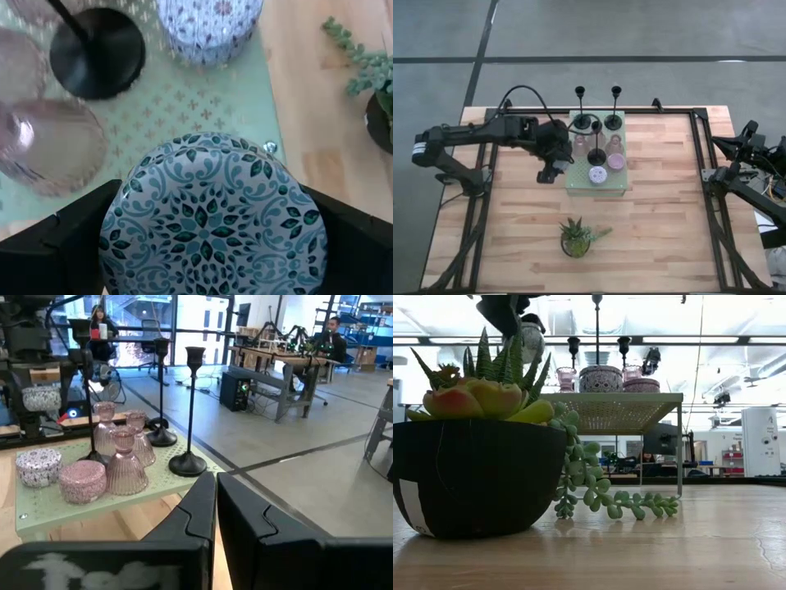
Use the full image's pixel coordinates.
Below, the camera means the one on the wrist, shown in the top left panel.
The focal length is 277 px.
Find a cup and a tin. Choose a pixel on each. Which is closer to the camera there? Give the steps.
Cup: at (211, 218), depth ≈ 7.0 cm
Tin: at (209, 18), depth ≈ 15.6 cm
Comparison: 7.0 < 15.6
Closer to the camera: cup
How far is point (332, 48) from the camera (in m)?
0.327
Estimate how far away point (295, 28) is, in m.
0.334
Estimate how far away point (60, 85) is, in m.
0.199
